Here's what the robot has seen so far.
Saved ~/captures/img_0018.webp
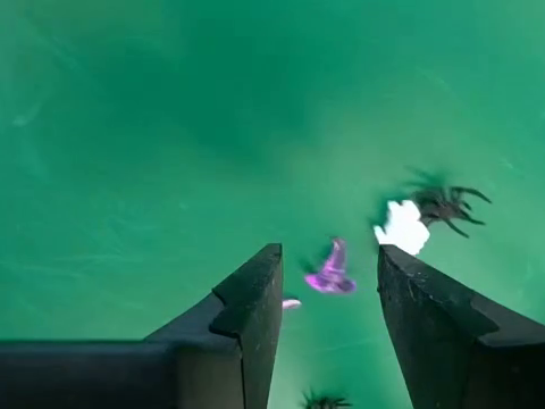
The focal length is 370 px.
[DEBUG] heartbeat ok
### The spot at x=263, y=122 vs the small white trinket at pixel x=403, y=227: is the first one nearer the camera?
yes

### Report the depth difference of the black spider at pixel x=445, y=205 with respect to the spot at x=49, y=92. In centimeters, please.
It's 3.9cm deeper.

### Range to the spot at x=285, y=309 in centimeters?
Estimated at 17.8cm.

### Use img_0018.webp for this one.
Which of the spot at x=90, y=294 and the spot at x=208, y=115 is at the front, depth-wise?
The spot at x=208, y=115.

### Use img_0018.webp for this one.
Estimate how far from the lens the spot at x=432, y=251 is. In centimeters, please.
Maybe 16.9cm.

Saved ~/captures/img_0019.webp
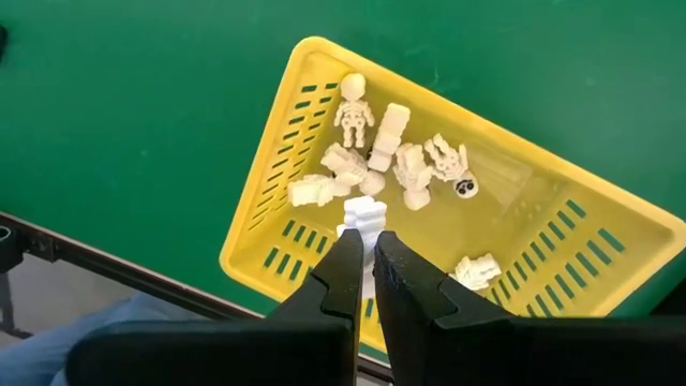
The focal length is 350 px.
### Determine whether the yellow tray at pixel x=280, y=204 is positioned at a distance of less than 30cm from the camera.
yes

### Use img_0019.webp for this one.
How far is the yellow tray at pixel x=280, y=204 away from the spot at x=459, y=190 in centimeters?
Approximately 9.2cm.

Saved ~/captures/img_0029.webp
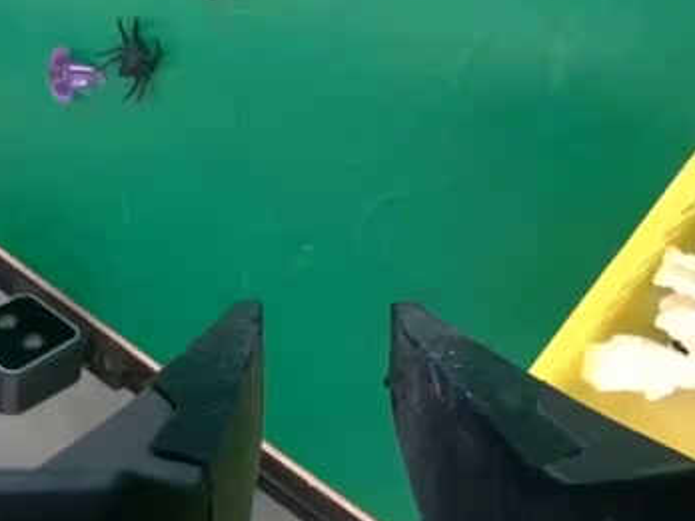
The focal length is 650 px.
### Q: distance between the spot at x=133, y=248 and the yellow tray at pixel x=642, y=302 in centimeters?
That's roughly 20.0cm.

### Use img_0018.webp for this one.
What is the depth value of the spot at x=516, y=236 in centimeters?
The spot at x=516, y=236 sits about 17.2cm away.

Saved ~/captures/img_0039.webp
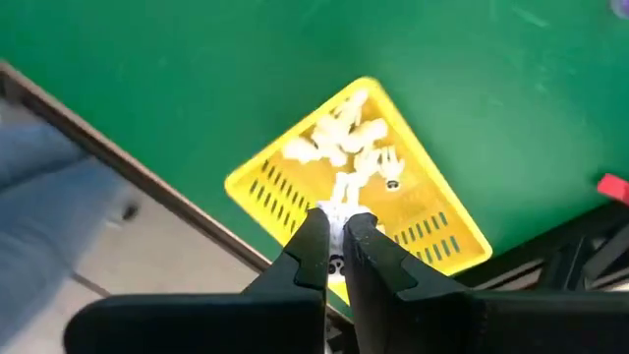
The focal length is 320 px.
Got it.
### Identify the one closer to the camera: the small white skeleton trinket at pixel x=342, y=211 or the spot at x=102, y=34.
The closer one is the small white skeleton trinket at pixel x=342, y=211.

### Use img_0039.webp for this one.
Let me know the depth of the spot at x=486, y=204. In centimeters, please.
Roughly 25.7cm.

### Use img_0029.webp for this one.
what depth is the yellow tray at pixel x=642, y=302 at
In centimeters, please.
I'd say 19.4cm.

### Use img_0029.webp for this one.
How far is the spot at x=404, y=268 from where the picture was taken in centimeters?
Maybe 22.9cm.

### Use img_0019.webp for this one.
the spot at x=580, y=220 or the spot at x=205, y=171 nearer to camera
It's the spot at x=580, y=220.

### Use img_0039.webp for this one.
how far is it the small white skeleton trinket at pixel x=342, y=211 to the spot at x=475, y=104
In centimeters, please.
I get 16.3cm.

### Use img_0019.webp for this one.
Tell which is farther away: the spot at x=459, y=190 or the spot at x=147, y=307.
The spot at x=147, y=307 is deeper.

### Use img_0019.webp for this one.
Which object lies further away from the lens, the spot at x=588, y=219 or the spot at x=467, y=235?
That's the spot at x=467, y=235.

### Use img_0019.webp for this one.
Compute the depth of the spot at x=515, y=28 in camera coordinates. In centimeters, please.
15.1cm.

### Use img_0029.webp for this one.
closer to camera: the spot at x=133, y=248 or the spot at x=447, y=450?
The spot at x=447, y=450 sits closer.

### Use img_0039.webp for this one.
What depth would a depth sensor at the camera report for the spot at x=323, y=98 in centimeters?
Roughly 22.5cm from the viewpoint.

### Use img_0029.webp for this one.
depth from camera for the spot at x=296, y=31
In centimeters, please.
Roughly 22.1cm from the viewpoint.

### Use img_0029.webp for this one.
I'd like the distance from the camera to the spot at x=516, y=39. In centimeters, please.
19.3cm.

